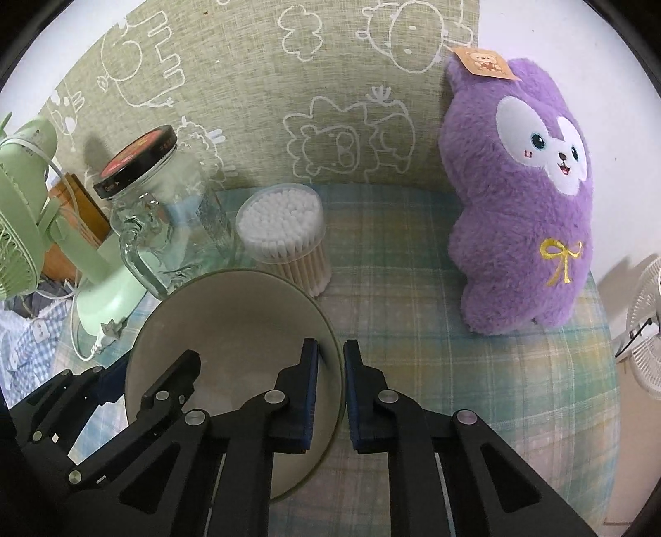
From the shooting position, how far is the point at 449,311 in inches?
7.12

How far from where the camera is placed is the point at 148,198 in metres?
0.127

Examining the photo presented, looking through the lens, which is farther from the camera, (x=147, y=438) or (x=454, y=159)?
(x=454, y=159)

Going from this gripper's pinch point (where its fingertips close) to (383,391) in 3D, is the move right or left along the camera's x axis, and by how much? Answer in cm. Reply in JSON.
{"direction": "right", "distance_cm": 1.8}

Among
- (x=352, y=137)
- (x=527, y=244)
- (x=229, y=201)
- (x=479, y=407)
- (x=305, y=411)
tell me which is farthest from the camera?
(x=229, y=201)

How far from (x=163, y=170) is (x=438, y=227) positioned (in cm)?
23.4

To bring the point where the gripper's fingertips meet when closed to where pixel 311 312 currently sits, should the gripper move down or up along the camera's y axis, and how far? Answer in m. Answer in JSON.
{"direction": "up", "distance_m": 0.022}

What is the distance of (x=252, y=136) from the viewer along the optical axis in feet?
0.719

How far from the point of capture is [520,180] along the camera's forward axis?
4.26 inches

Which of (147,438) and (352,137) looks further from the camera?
(352,137)

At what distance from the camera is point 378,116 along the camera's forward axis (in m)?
0.191

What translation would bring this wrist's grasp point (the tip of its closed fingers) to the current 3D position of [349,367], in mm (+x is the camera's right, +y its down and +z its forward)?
(7, -2, -30)

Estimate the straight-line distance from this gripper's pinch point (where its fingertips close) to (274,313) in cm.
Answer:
3.8

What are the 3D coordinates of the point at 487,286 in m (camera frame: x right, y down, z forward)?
(0.106, 0.002, 0.147)

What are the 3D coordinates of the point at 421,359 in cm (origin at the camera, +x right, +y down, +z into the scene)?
(6.5, 5.4, 16.5)

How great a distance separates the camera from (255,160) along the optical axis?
0.246 metres

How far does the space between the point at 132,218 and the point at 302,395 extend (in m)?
0.153

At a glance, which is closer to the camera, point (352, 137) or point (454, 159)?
point (454, 159)

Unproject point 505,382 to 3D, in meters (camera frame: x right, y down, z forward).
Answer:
(0.129, 0.073, 0.143)

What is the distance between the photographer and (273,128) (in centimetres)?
21.1

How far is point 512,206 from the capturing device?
0.118m

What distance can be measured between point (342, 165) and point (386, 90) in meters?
0.094

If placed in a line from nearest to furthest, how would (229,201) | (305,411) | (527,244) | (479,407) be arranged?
(305,411) → (527,244) → (479,407) → (229,201)

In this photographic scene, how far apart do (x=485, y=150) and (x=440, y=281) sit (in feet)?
0.365

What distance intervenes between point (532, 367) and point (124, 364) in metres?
0.282

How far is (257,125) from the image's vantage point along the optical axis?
0.208m

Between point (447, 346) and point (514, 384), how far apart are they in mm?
65
